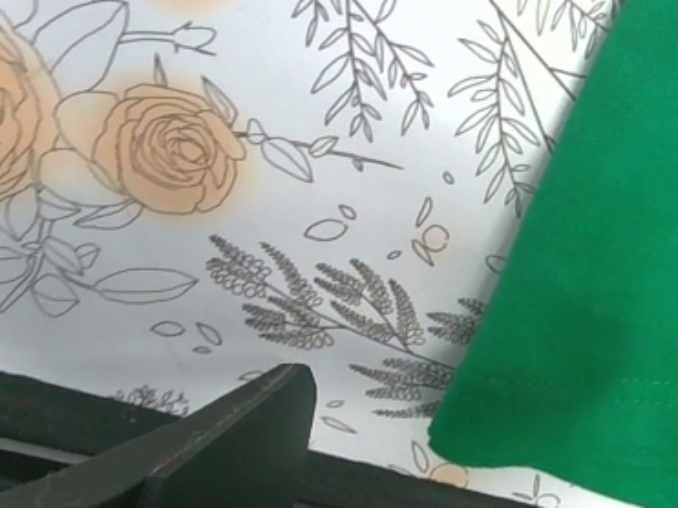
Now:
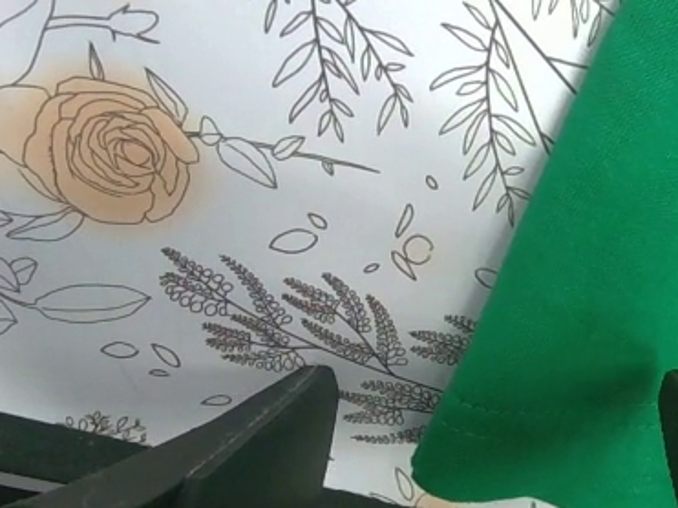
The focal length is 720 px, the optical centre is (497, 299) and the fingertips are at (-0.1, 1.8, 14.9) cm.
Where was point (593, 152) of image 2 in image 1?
[590, 151]
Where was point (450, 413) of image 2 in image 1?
[464, 387]
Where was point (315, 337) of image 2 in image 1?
[342, 317]
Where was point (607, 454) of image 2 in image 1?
[605, 426]
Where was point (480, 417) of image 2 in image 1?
[491, 389]
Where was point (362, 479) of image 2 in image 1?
[382, 451]
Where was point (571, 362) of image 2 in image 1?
[571, 341]
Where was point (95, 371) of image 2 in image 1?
[145, 348]
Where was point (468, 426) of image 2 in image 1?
[480, 398]
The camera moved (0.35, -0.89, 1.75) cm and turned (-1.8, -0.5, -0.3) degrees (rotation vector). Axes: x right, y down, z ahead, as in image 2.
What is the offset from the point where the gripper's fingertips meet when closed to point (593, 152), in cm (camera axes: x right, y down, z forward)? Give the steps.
In image 1: (590, 151)
Lens distortion: small
With the camera's turn undone = (590, 151) rotated by (1.8, 0.5, 0.3) degrees = (598, 128)
Disparity in y = 128 − 152 = -24 px
Pixels from centre = 128 − 299 = -171 px
Depth = (focal length × move down − pixels from centre × move ahead) / disparity = (720 × (-0.89) − (-171) × 1.75) / (-24) = (-640.8 − (-299.25)) / (-24) = -341.55 / (-24) = 14.2 cm
Right of the camera = (x − centre x) × depth / focal length = (593 − 497) × 14.2 / 720 = 1.9 cm
Down from the camera = (y − centre y) × depth / focal length = (152 − 299) × 14.2 / 720 = -2.9 cm
Offset = (right, down, depth) − fingertips = (1.9, -2.9, 14.2) − (-0.1, 1.8, 14.9) = (2.0, -4.7, -0.7) cm
Between the fingers? no
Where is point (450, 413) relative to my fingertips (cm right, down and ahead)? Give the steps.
In image 1: (464, 387)
Lens distortion: small
With the camera's turn undone = (464, 387) rotated by (1.8, 0.5, 0.3) degrees = (470, 364)
Disparity in y = 364 − 413 = -49 px
Pixels from centre = 364 − 299 = 65 px
Depth = (focal length × move down − pixels from centre × move ahead) / disparity = (720 × (-0.89) − 65 × 1.75) / (-49) = (-640.8 − 113.75) / (-49) = -754.55 / (-49) = 15.4 cm
Right of the camera = (x − centre x) × depth / focal length = (450 − 497) × 15.4 / 720 = -1.0 cm
Down from the camera = (y − centre y) × depth / focal length = (413 − 299) × 15.4 / 720 = 2.4 cm
Offset = (right, down, depth) − fingertips = (-1.0, 2.4, 15.4) − (-0.1, 1.8, 14.9) = (-0.9, 0.6, 0.5) cm
Between the fingers? yes
